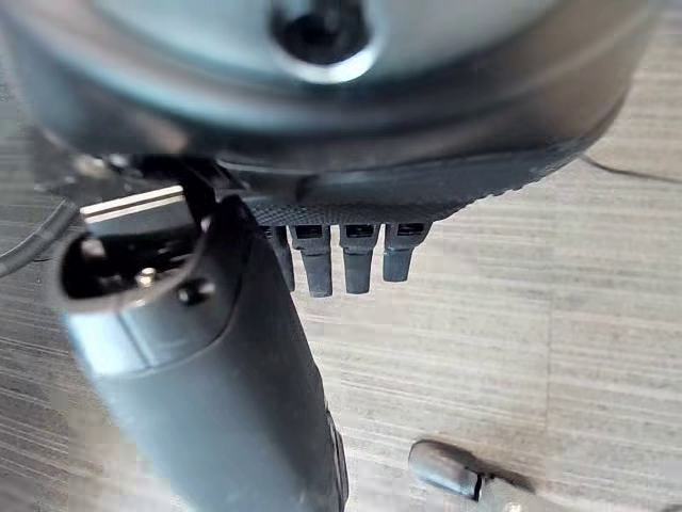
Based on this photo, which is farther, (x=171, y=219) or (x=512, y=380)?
(x=512, y=380)

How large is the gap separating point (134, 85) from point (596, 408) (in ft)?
2.212

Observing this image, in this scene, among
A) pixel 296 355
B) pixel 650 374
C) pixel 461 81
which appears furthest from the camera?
pixel 650 374

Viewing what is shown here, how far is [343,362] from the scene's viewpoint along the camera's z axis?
0.613 metres

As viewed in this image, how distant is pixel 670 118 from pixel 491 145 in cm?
78.6

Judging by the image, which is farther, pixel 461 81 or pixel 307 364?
pixel 307 364

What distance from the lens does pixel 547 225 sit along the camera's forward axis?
573mm

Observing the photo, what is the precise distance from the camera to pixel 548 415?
20.31 inches

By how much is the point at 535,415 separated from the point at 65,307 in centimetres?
63.6

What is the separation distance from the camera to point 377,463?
0.571 m

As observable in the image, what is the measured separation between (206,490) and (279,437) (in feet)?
0.057

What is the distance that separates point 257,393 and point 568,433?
627 millimetres

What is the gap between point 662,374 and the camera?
1.609 feet

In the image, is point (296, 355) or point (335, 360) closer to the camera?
point (296, 355)

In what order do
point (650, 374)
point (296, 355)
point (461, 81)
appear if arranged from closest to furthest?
1. point (461, 81)
2. point (296, 355)
3. point (650, 374)

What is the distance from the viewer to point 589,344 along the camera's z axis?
0.520 m

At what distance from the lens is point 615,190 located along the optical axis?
55.7 cm

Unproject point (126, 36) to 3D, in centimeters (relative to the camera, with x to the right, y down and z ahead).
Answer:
(-2.5, -2.7, 3.8)

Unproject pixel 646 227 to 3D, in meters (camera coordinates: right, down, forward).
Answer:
(0.510, -0.065, 0.533)

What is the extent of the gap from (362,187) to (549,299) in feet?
1.963

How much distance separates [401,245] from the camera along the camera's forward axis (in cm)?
15.0

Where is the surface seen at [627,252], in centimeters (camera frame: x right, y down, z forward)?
(47.7, -2.4, 53.2)

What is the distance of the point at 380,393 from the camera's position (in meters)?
0.586
